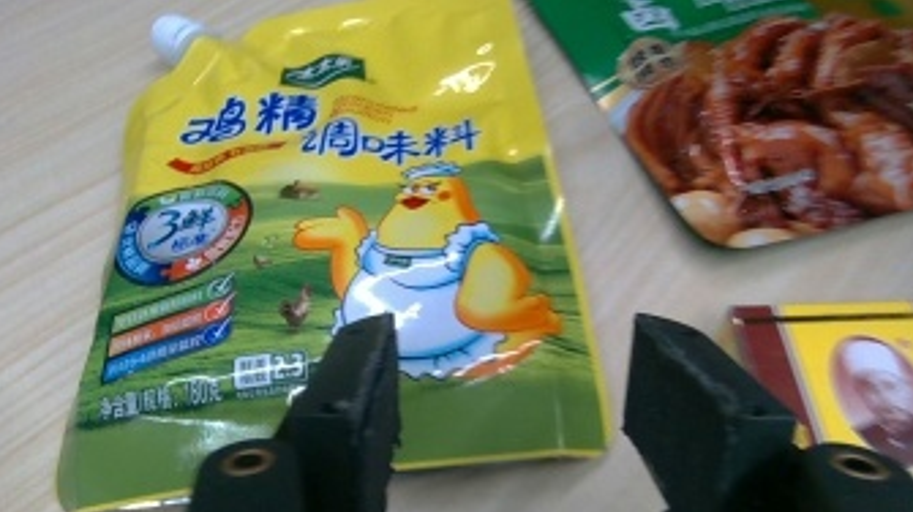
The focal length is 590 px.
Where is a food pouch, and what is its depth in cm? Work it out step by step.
Position in the image: (342, 186)
Endpoints: (110, 269), (565, 218)
Size in the image = √((565 - 110)² + (269 - 218)²) = 458 px
True size ≈ 13.5 cm
Depth = focal length × true size / size in the image = 590 × 13.5 / 458 = 17.4 cm
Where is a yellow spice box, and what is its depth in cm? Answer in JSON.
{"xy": [878, 371], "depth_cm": 14.0}
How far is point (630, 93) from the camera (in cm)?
22.3
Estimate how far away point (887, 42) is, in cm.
23.0
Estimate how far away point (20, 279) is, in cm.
19.3
